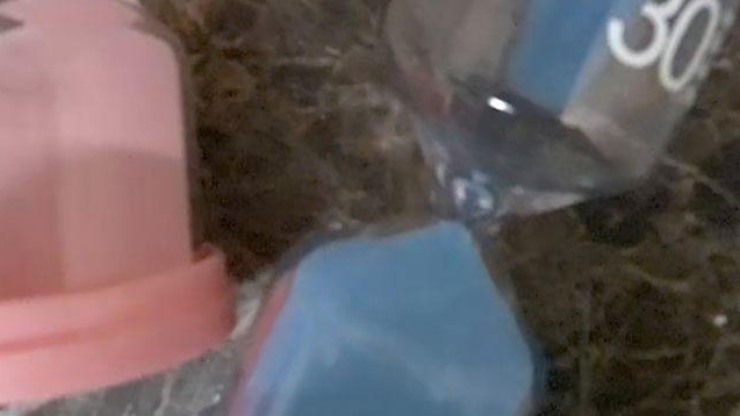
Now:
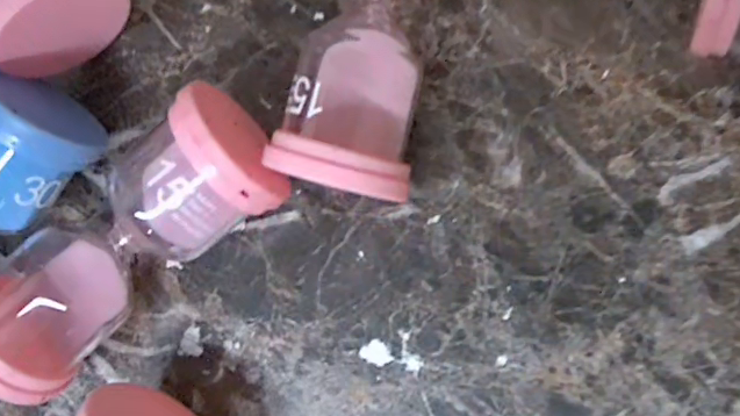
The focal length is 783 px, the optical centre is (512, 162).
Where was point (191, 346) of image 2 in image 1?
out of view
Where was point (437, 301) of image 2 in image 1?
out of view
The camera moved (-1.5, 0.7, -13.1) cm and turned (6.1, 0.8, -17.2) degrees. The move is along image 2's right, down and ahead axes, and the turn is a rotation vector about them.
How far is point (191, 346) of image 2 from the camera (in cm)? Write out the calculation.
Match in image 1: out of view, so can't triangulate
Depth by eye ≈ 26.0 cm
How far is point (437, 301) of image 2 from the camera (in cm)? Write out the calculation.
Match in image 1: out of view, so can't triangulate
Depth by eye ≈ 25.0 cm
